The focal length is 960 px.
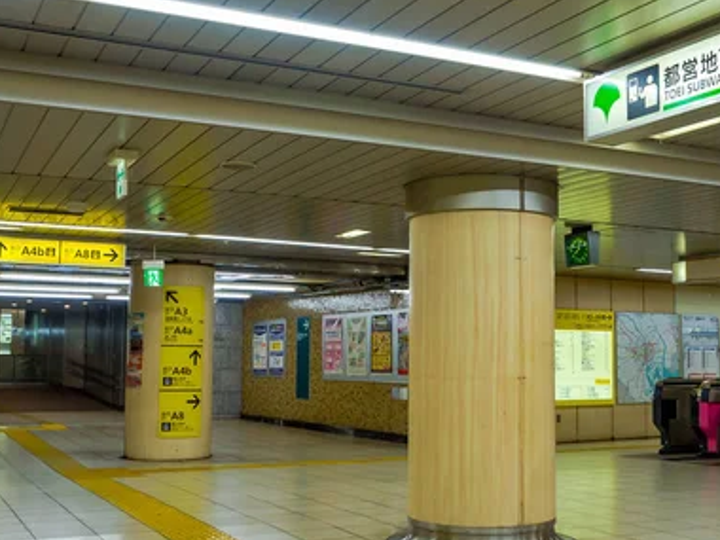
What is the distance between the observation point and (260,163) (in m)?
7.70

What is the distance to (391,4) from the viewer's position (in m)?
4.54

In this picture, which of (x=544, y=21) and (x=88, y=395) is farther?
(x=88, y=395)

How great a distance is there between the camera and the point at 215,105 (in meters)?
6.00

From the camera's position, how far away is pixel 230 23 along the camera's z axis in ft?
15.7

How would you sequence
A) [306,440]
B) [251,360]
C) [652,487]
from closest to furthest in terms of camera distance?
[652,487] < [306,440] < [251,360]

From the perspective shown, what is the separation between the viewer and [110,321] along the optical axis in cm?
3097

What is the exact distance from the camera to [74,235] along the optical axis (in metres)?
12.5

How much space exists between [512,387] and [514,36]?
326 centimetres

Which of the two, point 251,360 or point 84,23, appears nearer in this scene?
point 84,23

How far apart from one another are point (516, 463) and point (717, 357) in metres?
13.5

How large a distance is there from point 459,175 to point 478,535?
2792 millimetres

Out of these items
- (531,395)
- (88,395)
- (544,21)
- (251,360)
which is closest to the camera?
(544,21)

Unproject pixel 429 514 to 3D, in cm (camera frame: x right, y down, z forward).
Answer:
(54, 190, 747)

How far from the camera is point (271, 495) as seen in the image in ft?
34.6

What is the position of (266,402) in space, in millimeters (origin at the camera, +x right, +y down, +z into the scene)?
(-2178, 3105, 22724)

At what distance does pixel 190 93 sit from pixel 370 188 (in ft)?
10.2

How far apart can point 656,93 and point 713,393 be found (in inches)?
441

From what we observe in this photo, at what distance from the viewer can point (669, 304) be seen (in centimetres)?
1893

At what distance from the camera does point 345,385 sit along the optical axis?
19.2 m

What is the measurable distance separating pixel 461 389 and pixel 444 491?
0.80m

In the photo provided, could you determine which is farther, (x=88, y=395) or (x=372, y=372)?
(x=88, y=395)

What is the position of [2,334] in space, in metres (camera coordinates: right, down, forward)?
(-14.63, 2.64, 40.70)
